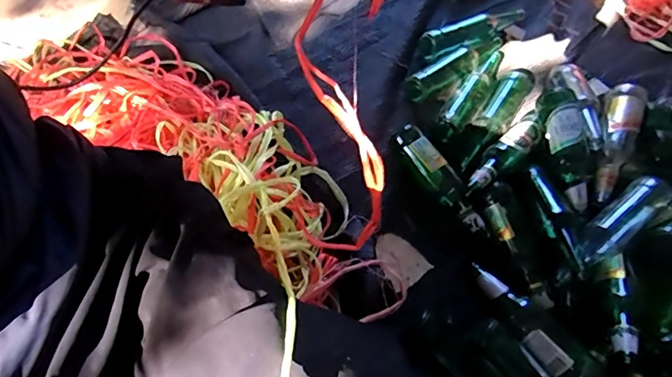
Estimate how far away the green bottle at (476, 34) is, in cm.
106.2
